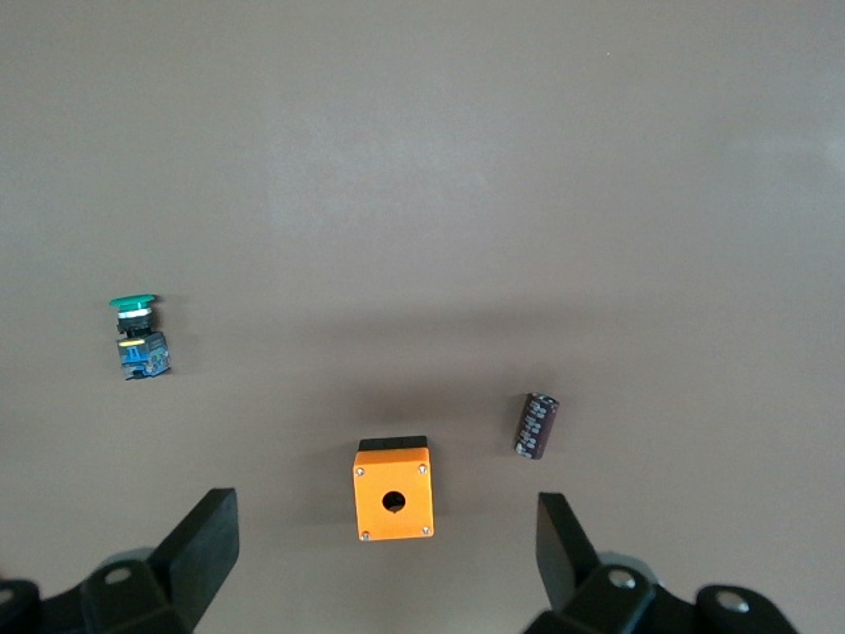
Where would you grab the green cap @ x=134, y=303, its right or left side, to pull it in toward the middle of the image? right
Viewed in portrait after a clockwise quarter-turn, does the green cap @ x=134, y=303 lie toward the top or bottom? top
